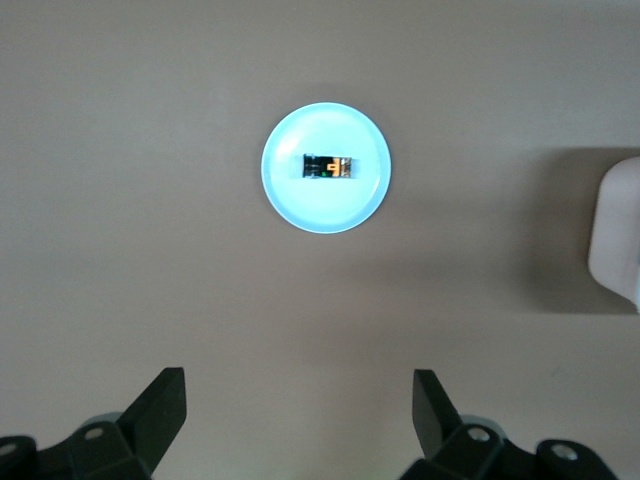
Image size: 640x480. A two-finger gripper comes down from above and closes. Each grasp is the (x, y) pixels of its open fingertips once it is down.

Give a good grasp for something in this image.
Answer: [[305, 144], [339, 187]]

